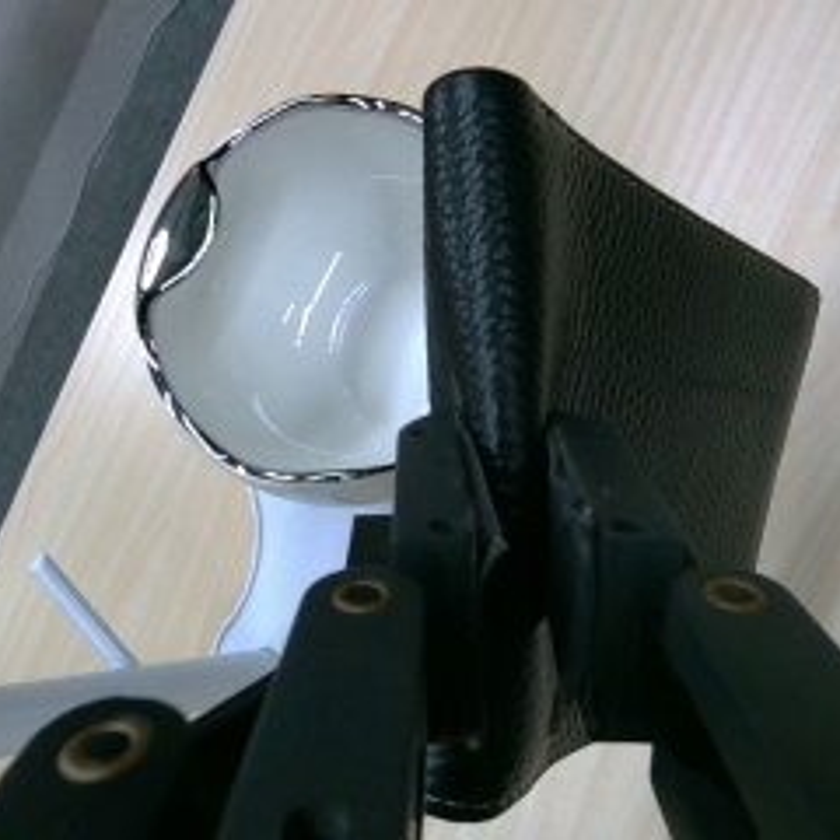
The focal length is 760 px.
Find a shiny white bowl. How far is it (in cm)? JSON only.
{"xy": [278, 288], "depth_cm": 28.8}
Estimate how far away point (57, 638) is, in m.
0.39
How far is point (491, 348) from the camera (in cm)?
9.9
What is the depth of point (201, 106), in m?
0.42
